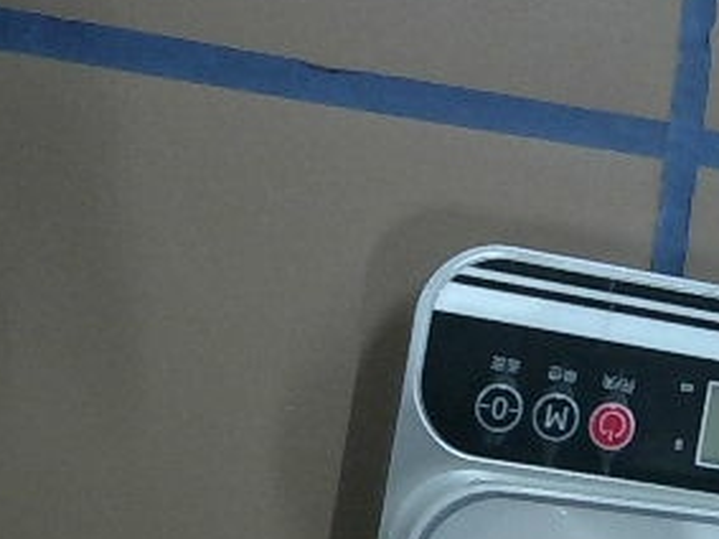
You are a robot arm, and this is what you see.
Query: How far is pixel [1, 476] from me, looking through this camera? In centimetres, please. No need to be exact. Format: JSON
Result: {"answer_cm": 28}
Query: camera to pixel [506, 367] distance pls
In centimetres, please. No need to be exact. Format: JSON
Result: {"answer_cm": 29}
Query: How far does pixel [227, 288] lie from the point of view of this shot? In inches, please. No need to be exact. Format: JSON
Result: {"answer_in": 12}
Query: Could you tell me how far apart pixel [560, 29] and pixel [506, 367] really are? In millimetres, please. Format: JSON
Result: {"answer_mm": 90}
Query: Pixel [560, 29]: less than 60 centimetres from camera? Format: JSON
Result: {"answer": true}
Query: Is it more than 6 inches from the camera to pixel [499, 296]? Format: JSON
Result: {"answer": true}
